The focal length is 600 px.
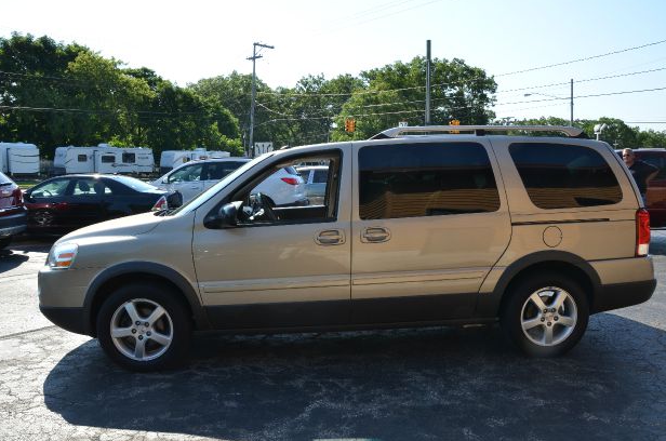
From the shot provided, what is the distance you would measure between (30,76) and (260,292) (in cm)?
5493

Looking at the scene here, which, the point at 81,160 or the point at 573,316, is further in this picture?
the point at 81,160

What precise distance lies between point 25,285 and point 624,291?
726 centimetres

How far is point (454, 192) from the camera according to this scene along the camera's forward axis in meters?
4.71

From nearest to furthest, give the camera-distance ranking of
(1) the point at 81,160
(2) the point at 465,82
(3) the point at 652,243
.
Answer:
(3) the point at 652,243, (1) the point at 81,160, (2) the point at 465,82

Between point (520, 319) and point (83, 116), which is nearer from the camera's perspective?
point (520, 319)

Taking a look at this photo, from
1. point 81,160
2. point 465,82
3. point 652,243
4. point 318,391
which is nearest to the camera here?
point 318,391

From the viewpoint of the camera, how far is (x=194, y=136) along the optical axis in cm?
6790

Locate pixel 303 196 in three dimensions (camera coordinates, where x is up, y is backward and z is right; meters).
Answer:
(0.58, -14.33, -0.70)

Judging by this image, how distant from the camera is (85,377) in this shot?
460cm

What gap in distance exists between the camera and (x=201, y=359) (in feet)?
16.4

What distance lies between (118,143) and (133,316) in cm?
5745

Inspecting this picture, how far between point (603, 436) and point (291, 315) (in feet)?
7.36

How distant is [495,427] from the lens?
3598 mm

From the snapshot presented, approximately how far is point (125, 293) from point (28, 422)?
3.71ft

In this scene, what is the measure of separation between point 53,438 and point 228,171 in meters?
12.7

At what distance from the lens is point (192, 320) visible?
4.75m

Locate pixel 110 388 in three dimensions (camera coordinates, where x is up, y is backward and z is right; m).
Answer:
(-1.21, -4.36, -1.60)

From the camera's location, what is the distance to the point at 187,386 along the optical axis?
4.37 m

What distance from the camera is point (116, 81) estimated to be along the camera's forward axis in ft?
173

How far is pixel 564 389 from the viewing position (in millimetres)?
4195

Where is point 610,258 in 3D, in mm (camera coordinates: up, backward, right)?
(-309, -4845, 2234)

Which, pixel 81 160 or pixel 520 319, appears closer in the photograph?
pixel 520 319
